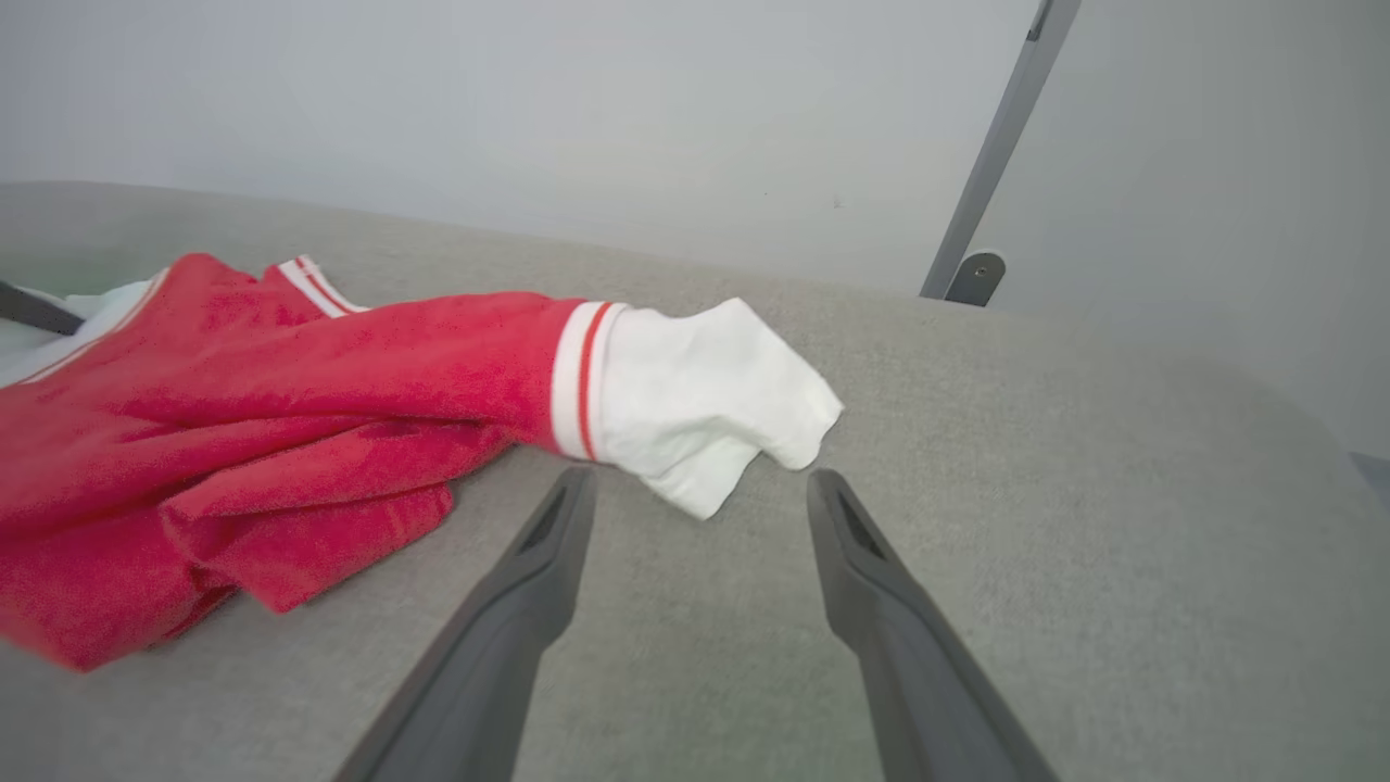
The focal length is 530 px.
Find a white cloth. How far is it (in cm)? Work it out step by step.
Position in the image: (717, 398)
Edges: (653, 490), (758, 317)
Apparent size = √((758 - 653)² + (490 - 317)²) = 202 px
Physical size ≈ 8.7 cm
Distance = focal length · physical size / apparent size = 530 · 8.7 / 202 = 22.8 cm
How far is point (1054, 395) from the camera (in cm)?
27.4
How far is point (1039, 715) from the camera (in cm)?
17.8
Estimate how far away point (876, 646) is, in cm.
7.6
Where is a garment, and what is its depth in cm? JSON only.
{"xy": [243, 430], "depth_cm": 17.9}
